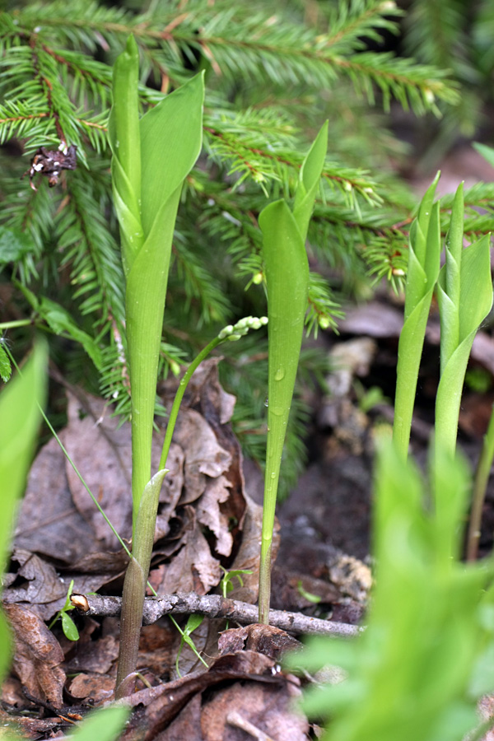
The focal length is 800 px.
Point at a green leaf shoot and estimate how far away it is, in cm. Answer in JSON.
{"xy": [415, 311], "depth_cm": 19.2}
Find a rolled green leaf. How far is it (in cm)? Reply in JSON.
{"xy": [148, 265], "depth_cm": 18.5}
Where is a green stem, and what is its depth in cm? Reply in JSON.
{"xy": [181, 396], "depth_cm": 19.4}
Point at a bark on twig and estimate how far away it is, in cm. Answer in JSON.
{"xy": [212, 612], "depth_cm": 21.1}
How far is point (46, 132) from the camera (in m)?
0.235
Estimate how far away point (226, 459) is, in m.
0.257
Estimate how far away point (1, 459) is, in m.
0.130
